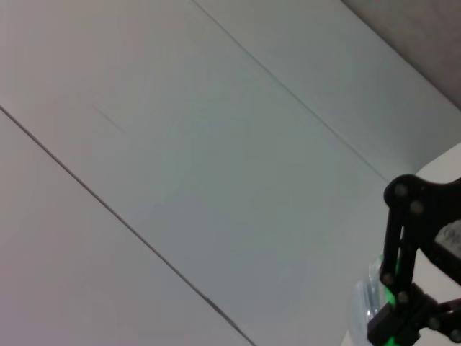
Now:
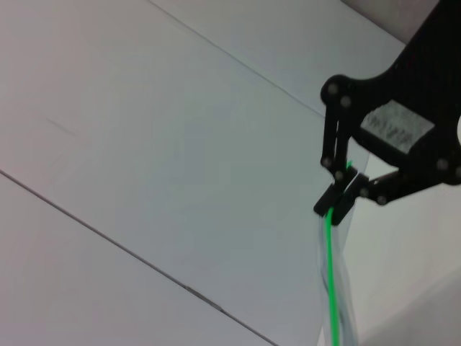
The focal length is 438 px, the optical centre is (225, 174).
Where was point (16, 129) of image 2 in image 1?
[68, 113]
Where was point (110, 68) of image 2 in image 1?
[163, 72]
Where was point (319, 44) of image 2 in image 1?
[365, 84]
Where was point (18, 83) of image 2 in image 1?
[76, 71]
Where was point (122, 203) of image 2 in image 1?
[153, 202]
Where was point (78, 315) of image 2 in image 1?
[94, 301]
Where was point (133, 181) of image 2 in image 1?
[167, 182]
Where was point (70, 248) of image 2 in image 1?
[97, 235]
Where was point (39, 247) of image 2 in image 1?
[69, 228]
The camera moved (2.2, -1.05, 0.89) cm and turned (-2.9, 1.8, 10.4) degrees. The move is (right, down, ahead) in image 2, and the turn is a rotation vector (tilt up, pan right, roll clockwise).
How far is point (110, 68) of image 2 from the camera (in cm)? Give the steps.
Same point in image 1: (163, 72)
Lens distortion: small
With the camera's turn undone = (163, 72) rotated by (2.9, -1.8, -10.4) degrees = (128, 62)
Shift in x = 128 - 110 = 18 px
Pixels from centre = 128 - 225 = -97 px
Depth = (focal length · move right - pixels from centre · move ahead) / shift = (438 · 2.2 - (-97) · 0.89) / 18 = (963.6 - (-86.33)) / 18 = 1049.93 / 18 = 58.3 cm
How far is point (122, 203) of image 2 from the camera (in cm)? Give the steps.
Same point in image 1: (153, 202)
Lens distortion: small
With the camera's turn undone = (153, 202) rotated by (2.9, -1.8, -10.4) degrees = (143, 194)
Shift in x = 143 - 122 = 21 px
Pixels from centre = 143 - 225 = -82 px
Depth = (focal length · move right - pixels from centre · move ahead) / shift = (438 · 2.2 - (-82) · 0.89) / 21 = (963.6 - (-72.98)) / 21 = 1036.58 / 21 = 49.4 cm
